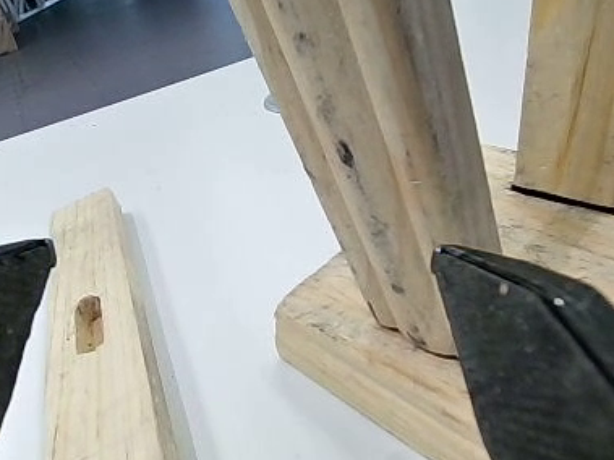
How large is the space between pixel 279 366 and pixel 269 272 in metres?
0.054

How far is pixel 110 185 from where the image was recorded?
31.0cm

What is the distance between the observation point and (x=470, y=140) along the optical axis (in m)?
0.105

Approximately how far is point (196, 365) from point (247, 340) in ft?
0.071

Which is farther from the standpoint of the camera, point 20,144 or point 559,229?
point 20,144

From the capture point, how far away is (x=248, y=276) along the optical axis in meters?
0.223

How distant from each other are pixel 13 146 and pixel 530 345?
16.80 inches

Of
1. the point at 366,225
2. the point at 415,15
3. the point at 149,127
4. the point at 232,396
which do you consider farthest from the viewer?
the point at 149,127

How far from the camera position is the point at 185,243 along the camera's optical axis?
248mm

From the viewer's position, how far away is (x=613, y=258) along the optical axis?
0.559 ft

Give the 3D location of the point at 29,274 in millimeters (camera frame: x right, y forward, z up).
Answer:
(-50, 85, -8)

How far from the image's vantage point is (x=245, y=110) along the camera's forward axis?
386mm

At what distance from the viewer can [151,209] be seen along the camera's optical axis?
0.279 meters

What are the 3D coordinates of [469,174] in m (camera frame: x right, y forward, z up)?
(0.034, 0.107, 0.012)

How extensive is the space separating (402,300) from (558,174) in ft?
0.326

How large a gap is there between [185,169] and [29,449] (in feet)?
0.638

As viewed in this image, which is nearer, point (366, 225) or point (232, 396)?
point (366, 225)

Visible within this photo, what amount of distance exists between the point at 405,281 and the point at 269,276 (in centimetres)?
10.5

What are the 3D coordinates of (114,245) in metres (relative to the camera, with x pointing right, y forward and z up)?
(-0.088, 0.215, -0.007)

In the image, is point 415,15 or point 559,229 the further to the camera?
point 559,229

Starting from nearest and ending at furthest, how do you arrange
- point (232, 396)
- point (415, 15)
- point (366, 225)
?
point (415, 15)
point (366, 225)
point (232, 396)

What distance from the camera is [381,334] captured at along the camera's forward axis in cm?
15.3

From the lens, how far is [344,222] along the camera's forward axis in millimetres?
128
